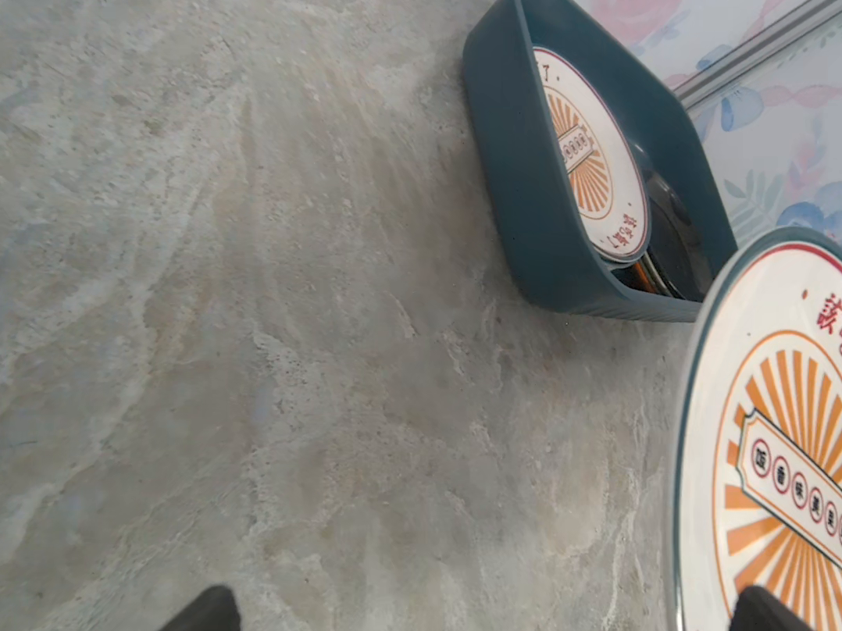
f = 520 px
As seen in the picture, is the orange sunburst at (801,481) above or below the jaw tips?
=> The orange sunburst at (801,481) appears above the jaw tips in the picture.
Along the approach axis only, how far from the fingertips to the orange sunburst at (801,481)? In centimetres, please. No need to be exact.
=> The orange sunburst at (801,481) is 7 cm ahead.
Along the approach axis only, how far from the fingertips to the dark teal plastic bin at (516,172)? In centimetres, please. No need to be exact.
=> The dark teal plastic bin at (516,172) is 28 cm ahead.
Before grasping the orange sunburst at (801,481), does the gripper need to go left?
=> No
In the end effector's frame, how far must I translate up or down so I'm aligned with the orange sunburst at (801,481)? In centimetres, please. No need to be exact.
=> For the arm to point straight at the orange sunburst at (801,481), its up/down shift in the gripper's frame is 4 cm down.
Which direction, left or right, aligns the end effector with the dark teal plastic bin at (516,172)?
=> Right!
